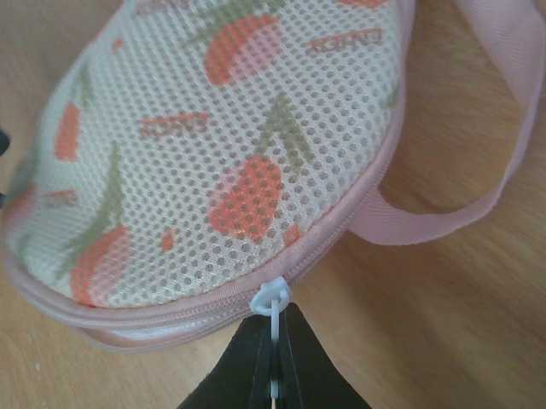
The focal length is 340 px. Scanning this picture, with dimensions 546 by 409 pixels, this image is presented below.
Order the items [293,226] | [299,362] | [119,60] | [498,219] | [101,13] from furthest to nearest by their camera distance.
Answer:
[101,13] → [119,60] → [498,219] → [293,226] → [299,362]

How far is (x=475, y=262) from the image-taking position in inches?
4.51

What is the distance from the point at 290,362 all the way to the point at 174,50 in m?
0.124

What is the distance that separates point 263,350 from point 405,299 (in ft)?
0.235

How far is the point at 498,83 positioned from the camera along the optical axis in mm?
128

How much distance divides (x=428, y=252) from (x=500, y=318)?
29mm

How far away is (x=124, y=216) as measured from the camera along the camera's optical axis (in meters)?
0.113

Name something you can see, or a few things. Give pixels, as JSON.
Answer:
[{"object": "bag", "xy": [230, 145]}]

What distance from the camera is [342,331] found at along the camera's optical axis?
126mm

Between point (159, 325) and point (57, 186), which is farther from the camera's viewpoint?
point (57, 186)

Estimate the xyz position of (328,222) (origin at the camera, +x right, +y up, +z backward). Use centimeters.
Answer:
(1.6, -0.6, -9.3)

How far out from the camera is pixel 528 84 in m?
0.123

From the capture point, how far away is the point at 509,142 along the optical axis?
0.395 feet

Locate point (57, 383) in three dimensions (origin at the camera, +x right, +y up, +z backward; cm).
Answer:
(-11.2, -9.5, -17.4)

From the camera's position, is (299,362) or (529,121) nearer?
(299,362)

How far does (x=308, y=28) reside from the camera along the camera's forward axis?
126 millimetres

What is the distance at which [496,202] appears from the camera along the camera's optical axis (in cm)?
11.7

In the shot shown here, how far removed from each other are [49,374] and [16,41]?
1.014 ft
